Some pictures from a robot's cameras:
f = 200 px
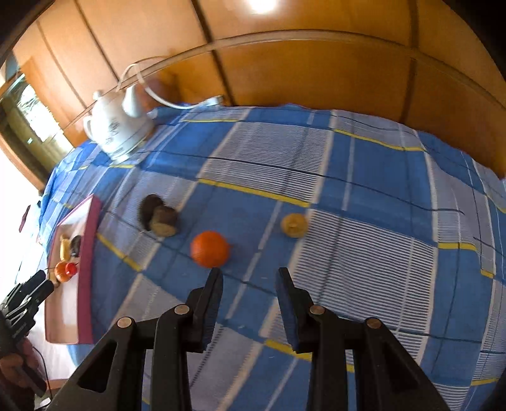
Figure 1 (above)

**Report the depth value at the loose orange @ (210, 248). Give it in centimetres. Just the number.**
18.7

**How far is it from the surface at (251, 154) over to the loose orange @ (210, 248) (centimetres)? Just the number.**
16.6

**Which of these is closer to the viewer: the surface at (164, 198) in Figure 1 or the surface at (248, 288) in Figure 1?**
surface at (248, 288) in Figure 1

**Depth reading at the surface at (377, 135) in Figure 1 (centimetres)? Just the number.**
25.0

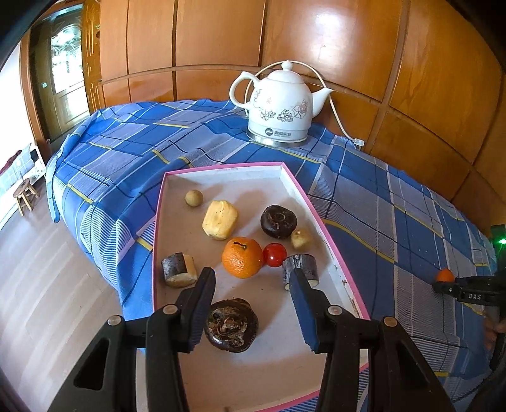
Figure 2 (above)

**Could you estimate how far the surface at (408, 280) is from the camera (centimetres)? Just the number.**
20.7

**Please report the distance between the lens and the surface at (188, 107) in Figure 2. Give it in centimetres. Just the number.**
58.9

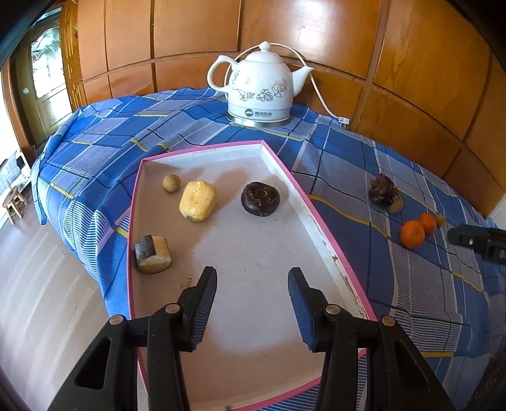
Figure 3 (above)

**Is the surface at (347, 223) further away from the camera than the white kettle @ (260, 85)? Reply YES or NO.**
NO

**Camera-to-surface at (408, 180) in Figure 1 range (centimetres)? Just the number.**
20.0

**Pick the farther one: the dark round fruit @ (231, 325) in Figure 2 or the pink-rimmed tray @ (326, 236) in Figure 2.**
pink-rimmed tray

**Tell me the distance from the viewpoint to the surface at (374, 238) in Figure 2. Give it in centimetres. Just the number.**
25.2

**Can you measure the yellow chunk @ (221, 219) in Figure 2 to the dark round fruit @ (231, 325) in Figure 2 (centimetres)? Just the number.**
11.5

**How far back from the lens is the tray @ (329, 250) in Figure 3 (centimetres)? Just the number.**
17.8

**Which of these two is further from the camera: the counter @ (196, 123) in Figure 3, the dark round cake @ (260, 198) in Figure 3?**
counter

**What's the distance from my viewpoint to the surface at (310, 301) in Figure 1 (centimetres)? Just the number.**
8.6

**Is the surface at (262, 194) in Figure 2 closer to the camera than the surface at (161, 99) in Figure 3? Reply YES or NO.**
YES

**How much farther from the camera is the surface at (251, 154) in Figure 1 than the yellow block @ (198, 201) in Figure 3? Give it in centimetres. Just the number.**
8.6

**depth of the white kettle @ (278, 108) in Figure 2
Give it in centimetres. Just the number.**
34.5

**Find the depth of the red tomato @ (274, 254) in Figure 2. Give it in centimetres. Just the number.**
19.4

